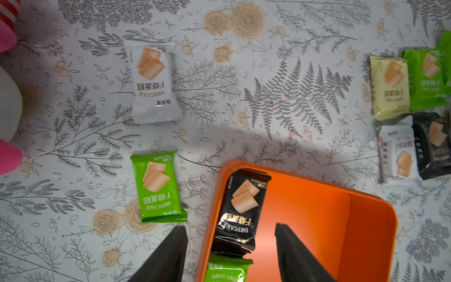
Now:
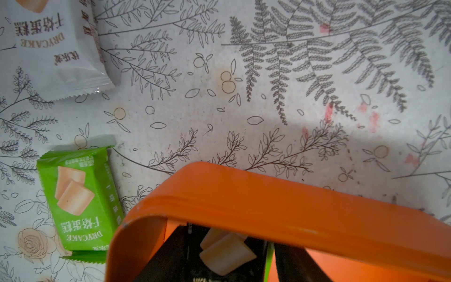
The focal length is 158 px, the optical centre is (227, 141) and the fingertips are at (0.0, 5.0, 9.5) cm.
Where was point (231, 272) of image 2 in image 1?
[245, 211]
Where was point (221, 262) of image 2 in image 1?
[241, 206]
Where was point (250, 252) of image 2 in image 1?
[255, 202]
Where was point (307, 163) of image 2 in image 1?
[282, 159]
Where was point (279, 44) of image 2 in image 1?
[267, 101]
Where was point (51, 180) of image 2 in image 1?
[142, 169]
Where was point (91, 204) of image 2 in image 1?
[166, 184]
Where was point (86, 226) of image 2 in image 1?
[160, 198]
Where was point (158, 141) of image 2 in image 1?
[204, 148]
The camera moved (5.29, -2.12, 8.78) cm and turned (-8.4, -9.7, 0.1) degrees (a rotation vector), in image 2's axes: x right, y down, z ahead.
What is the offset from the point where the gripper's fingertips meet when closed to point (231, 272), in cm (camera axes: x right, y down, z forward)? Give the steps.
Match in image 1: (245, 211)
Lens distortion: small
With the camera's turn undone = (245, 211) rotated by (8.4, 9.7, -0.1) degrees = (271, 187)
Parallax in y = 187 - 272 = -85 px
Pixels from centre = 187 - 141 = 46 px
Depth = (focal length * move down - pixels from centre * move ahead) / parallax = (158 * (-2.12) - 46 * 8.78) / (-85) = (-334.96 - 403.88) / (-85) = -738.84 / (-85) = 8.7 cm
Right of the camera: about 0.2 cm
Down from the camera: about 6.7 cm
Offset = (right, down, depth) - fingertips = (0.2, 6.7, 8.7) - (0.0, 5.0, 9.5) = (0.2, 1.7, -0.8) cm
Between the fingers? maybe
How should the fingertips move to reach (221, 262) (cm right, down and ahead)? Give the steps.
Match in image 1: (241, 206)
Lens distortion: small
With the camera's turn undone = (241, 206) rotated by (8.4, 9.7, -0.1) degrees = (267, 182)
Parallax in y = 182 - 262 = -80 px
Pixels from centre = 182 - 141 = 41 px
Depth = (focal length * move down - pixels from centre * move ahead) / parallax = (158 * (-2.12) - 41 * 8.78) / (-80) = (-334.96 - 359.98) / (-80) = -694.94 / (-80) = 8.7 cm
Right of the camera: about -0.3 cm
Down from the camera: about 6.2 cm
Offset = (right, down, depth) - fingertips = (-0.3, 6.2, 8.7) - (0.0, 5.0, 9.5) = (-0.3, 1.2, -0.8) cm
Between the fingers? yes
